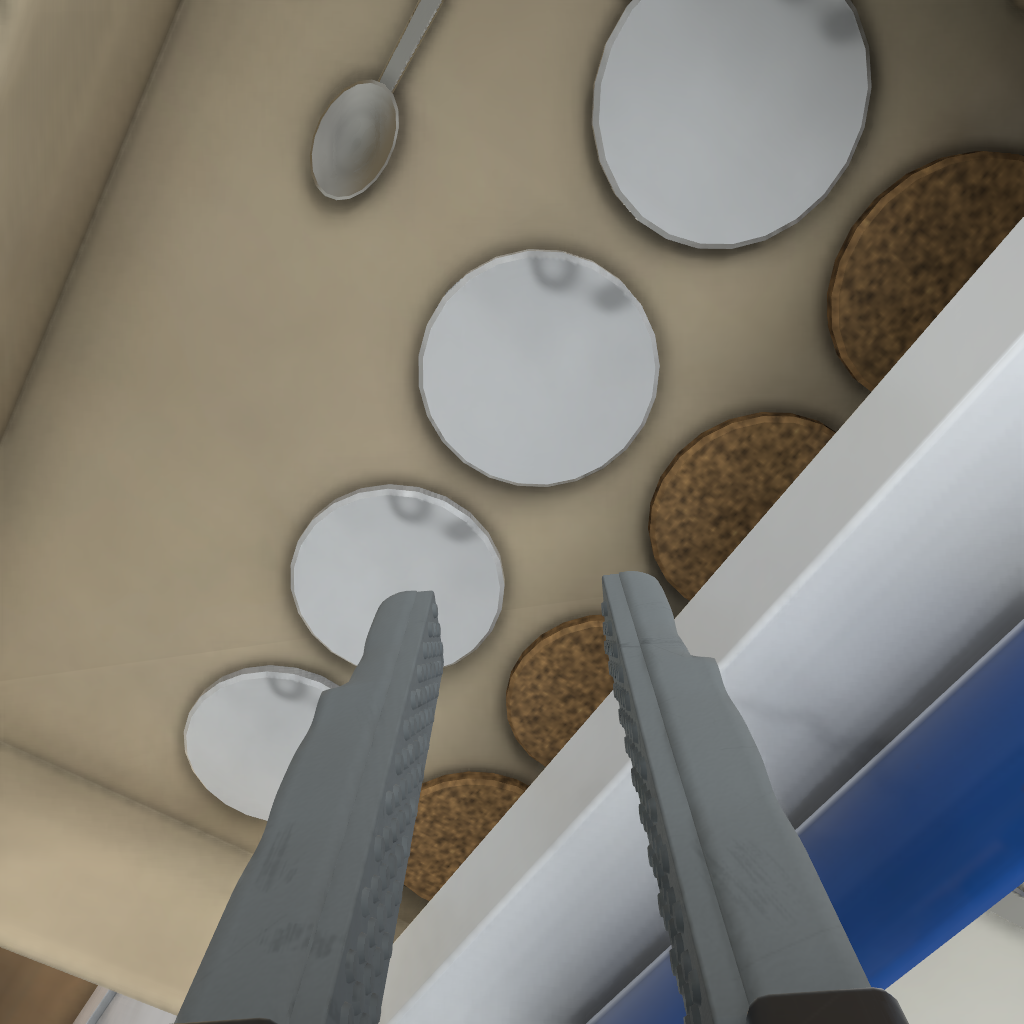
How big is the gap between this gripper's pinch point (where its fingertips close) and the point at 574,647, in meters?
0.215

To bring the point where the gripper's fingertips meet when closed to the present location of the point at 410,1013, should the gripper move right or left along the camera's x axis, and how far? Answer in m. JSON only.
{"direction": "left", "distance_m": 0.034}

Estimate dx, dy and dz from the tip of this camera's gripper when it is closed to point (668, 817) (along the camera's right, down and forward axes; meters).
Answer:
(0.016, 0.013, -0.073)

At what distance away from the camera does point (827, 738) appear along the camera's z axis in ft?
0.695

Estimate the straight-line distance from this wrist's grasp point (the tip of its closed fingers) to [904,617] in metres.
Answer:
0.097

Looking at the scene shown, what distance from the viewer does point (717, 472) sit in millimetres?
339

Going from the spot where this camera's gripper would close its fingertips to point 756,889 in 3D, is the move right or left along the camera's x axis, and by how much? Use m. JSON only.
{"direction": "right", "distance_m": 0.022}

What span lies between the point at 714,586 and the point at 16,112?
0.233 metres

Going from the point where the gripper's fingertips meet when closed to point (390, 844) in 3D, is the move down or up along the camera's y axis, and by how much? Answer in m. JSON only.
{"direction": "down", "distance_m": 0.019}

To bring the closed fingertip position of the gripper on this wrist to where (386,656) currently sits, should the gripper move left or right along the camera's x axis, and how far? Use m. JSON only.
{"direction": "left", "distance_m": 0.023}

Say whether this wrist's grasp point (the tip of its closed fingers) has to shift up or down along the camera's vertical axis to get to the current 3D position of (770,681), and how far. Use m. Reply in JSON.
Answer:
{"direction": "down", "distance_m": 0.021}

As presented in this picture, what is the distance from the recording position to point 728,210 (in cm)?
29.6

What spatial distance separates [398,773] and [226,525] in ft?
0.899

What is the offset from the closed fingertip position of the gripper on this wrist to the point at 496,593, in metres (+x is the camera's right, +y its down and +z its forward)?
(-0.009, 0.014, 0.198)

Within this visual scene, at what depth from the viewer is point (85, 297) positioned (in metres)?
0.320

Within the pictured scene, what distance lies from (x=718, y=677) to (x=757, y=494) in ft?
0.774

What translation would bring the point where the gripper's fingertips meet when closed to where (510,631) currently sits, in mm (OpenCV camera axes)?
(-3, 34, 217)

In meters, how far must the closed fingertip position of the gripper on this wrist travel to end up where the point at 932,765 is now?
0.100

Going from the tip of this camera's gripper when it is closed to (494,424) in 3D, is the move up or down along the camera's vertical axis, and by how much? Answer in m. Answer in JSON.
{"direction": "up", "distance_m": 0.057}

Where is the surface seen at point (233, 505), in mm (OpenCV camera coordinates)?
(-122, -3, 357)
